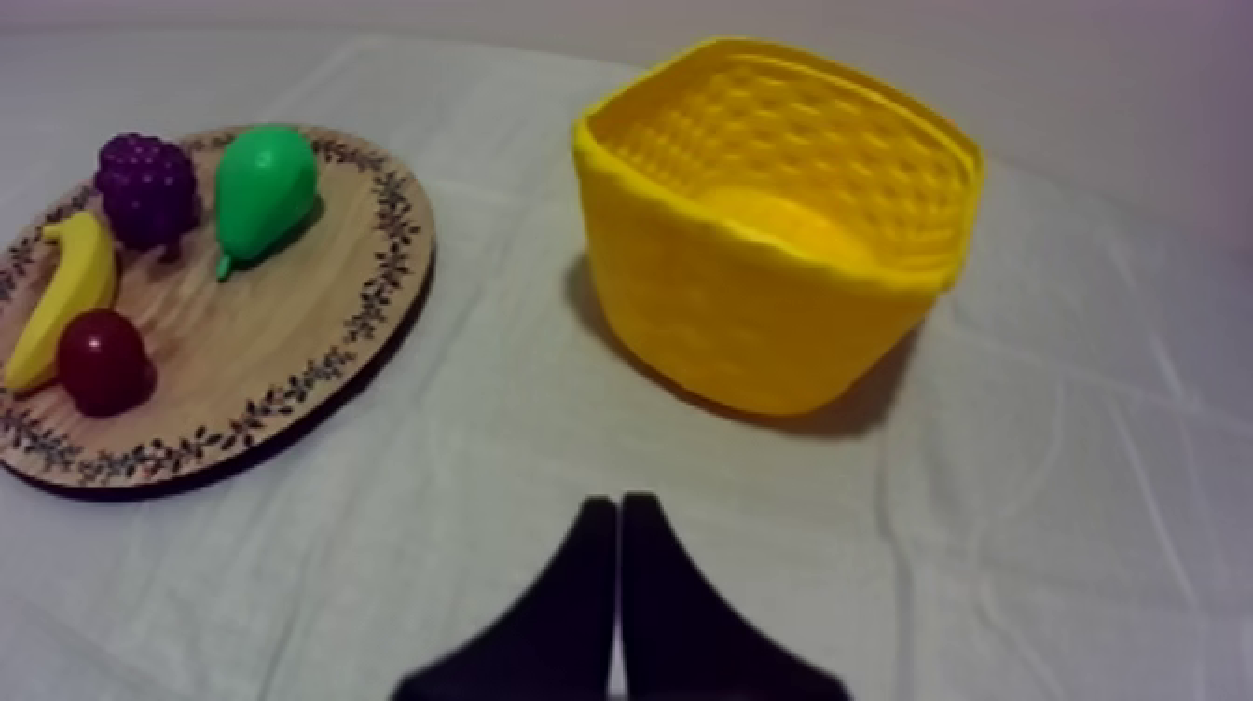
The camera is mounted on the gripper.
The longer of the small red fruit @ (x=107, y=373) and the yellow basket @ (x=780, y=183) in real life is the yellow basket.
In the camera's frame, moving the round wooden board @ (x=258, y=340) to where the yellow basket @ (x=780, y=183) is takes 11.1 inches to the right, 4.2 inches up and 5.7 inches forward.
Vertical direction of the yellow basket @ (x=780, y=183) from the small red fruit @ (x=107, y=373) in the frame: up
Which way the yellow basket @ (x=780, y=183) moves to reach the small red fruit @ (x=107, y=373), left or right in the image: left.
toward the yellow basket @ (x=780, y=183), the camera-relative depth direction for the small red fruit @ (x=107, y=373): farther
